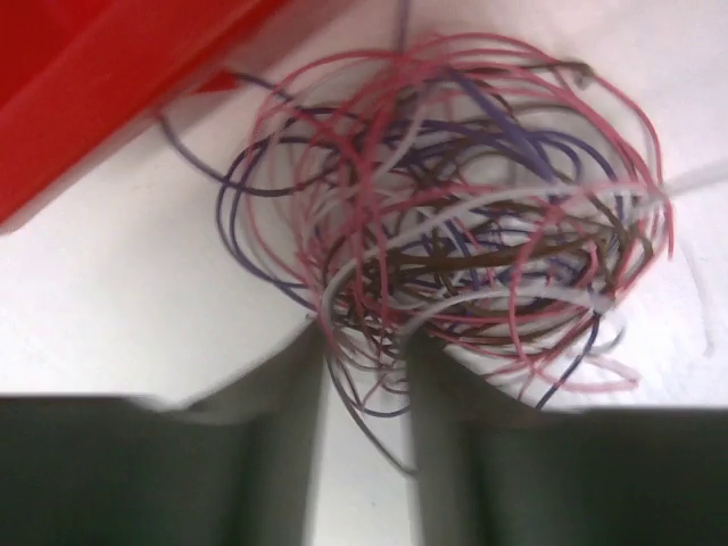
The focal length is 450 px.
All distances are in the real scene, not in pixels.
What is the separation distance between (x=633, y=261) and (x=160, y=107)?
0.145 meters

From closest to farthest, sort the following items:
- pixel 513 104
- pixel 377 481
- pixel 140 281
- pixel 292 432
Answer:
pixel 292 432 → pixel 513 104 → pixel 140 281 → pixel 377 481

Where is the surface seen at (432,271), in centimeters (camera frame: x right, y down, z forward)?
(2.1, -0.2, 14.0)

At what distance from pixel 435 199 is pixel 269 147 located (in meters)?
0.060

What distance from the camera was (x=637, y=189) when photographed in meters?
0.138

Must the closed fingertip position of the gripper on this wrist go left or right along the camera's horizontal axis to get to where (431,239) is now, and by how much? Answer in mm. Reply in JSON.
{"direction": "right", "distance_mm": 23}

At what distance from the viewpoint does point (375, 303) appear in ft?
0.496

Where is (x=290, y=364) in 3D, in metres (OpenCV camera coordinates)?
(-0.017, 0.019, 0.099)

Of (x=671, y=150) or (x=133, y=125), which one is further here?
(x=671, y=150)

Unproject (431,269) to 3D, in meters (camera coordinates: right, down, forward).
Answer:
(0.021, -0.003, 0.140)

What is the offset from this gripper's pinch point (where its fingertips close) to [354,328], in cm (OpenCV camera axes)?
(-0.3, 0.1, 1.7)

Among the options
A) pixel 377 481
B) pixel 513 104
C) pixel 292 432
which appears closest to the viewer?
pixel 292 432

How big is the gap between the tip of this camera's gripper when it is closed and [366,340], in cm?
2.1

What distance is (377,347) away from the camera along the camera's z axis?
0.171 metres

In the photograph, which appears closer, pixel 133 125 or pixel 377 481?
pixel 133 125

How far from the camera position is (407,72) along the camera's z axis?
0.134 metres

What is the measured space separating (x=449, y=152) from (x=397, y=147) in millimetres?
17

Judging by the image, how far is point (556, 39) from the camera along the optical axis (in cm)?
12.8

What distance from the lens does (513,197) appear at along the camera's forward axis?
13.5 centimetres

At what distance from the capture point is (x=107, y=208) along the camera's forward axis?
0.170 m

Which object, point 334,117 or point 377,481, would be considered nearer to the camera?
point 334,117

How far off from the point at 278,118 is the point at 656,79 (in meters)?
0.116

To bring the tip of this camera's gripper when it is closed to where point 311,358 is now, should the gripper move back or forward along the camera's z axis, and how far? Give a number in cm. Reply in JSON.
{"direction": "back", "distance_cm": 4.6}

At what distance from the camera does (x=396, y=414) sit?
19.3 centimetres

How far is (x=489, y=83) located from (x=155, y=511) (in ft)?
0.442

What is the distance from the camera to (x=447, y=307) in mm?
145

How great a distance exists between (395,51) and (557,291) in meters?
0.091
